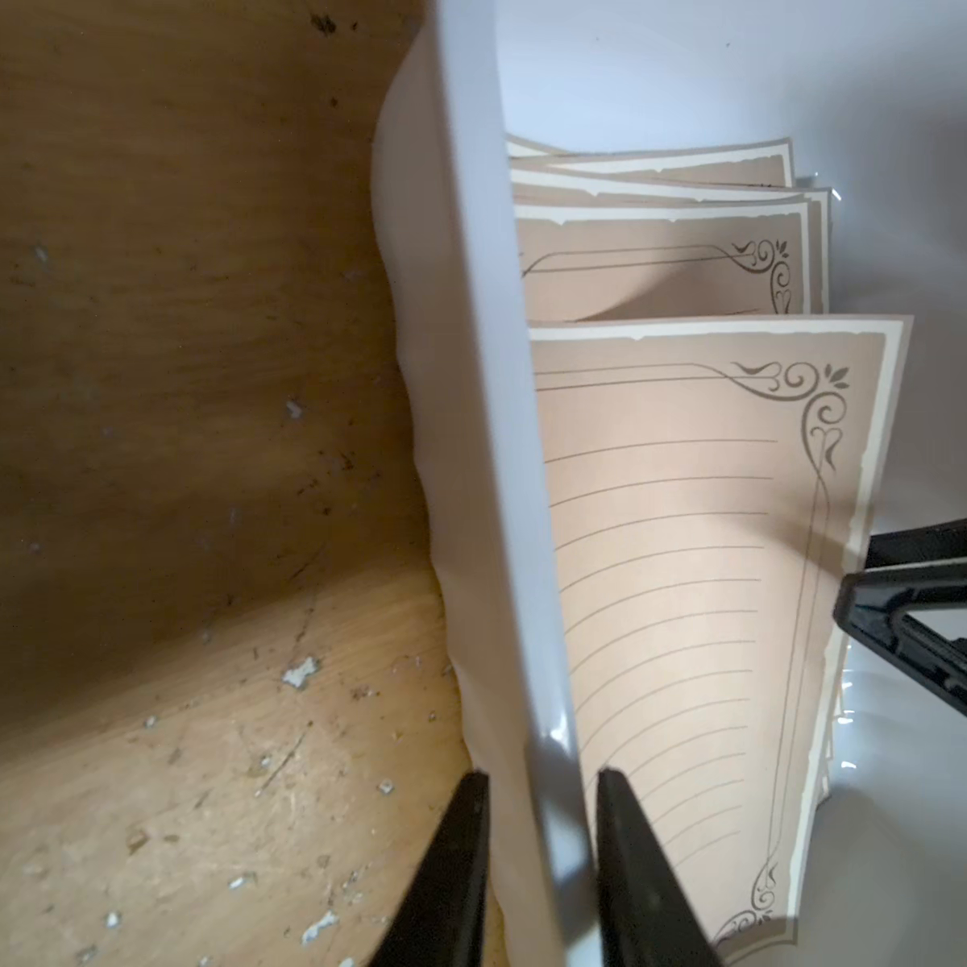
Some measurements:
- fingertip-to-paper at x=612, y=263 lateral offset (inches; use signs: + is right): +0.9
- gripper advance to level with the paper at x=612, y=263 (inches): 4.1
